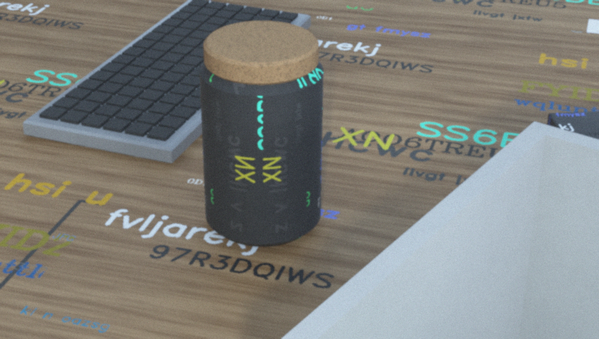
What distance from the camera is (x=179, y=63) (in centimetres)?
94.5

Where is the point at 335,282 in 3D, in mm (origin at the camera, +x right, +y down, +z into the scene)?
(23, 71, 685)

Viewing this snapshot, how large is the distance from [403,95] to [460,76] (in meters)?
0.067

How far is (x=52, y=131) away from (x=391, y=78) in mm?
302

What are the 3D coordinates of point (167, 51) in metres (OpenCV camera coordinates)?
(-0.118, -0.105, 0.968)

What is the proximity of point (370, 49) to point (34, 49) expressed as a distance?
1.029 ft

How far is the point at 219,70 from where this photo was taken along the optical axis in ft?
2.183

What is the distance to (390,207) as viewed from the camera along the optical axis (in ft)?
2.511

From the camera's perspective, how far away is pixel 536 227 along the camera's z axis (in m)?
0.515

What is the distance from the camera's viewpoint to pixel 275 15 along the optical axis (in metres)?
1.047

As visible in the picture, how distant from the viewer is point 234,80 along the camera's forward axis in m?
0.662

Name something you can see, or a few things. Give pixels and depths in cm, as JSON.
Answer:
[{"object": "jar", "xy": [262, 132], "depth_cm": 67.1}]

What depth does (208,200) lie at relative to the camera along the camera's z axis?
72.2 cm

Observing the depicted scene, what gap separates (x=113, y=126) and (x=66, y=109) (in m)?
0.051

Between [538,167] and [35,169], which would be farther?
[35,169]

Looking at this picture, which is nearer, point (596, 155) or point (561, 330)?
point (596, 155)

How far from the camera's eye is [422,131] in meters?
0.869

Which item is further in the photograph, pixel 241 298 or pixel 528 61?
pixel 528 61
